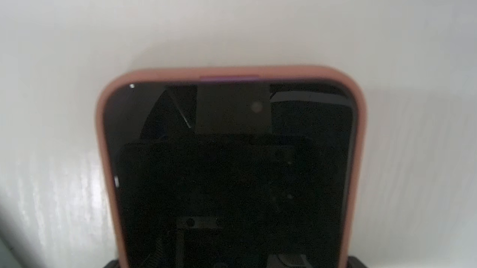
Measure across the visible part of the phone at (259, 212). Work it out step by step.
Actual size ≈ 7.5 cm
Opposite edges: (112, 214), (353, 211)
Size in pixels = √((353 − 112)² + (214 − 211)²) = 241 px
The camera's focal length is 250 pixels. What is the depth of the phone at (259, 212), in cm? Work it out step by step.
Depth = focal length × actual size / size in pixels = 250 × 7.5 / 241 = 7.8 cm
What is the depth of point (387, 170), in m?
0.09
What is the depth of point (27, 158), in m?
0.08
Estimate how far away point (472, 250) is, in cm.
10.0
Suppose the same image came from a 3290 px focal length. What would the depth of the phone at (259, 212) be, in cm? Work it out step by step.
Depth = focal length × actual size / size in pixels = 3290 × 7.5 / 241 = 102.4 cm
